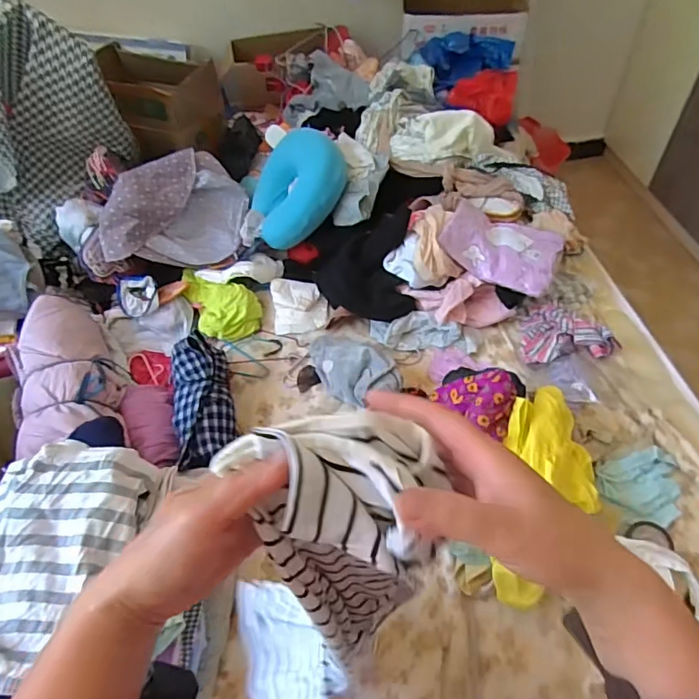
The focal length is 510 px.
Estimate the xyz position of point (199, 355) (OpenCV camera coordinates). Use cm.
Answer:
(-28.5, 1.2, 96.7)

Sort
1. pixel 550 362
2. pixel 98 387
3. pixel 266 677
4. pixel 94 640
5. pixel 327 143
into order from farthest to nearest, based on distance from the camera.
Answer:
pixel 327 143, pixel 550 362, pixel 98 387, pixel 266 677, pixel 94 640

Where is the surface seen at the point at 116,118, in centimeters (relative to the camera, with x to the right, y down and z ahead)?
(-56.0, -55.4, 122.6)

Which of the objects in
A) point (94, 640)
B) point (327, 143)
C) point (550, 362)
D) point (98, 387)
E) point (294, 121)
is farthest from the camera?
point (294, 121)

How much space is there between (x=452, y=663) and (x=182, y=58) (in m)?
1.665

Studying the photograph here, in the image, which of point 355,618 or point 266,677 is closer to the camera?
point 355,618

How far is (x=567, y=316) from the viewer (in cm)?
104.6

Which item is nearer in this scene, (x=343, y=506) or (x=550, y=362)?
(x=343, y=506)

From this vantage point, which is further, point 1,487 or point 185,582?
point 1,487

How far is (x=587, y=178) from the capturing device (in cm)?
226.7

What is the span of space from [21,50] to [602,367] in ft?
4.518

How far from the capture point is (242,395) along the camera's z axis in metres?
1.061

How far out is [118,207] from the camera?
1.132 meters

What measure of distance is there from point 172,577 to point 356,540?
0.104 m

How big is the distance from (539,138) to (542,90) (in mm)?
530

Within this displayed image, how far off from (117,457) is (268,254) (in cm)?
68.4

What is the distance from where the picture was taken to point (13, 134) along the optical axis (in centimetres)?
113.0

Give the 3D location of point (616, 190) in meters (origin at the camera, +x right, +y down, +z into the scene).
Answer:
(1.134, -0.672, 2.162)

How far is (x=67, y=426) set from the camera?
852 mm

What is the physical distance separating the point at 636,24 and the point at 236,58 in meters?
1.457

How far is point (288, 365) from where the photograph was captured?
1079 mm

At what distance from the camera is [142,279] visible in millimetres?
1143

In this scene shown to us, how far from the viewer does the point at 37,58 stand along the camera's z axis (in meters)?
1.061
